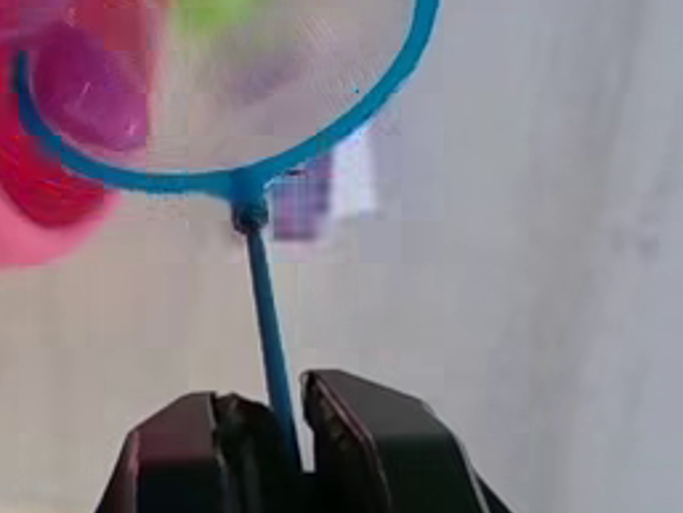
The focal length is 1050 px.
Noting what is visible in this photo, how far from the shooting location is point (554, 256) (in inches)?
29.78

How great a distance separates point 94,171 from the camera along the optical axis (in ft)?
0.52

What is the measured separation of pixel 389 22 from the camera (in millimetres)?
184

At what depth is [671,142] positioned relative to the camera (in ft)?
2.42

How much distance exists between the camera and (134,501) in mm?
67

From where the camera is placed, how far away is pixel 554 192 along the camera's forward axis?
0.75 m

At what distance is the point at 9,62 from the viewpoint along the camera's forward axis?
162 millimetres

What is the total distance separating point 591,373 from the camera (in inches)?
30.06

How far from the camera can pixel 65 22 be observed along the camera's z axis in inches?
6.51
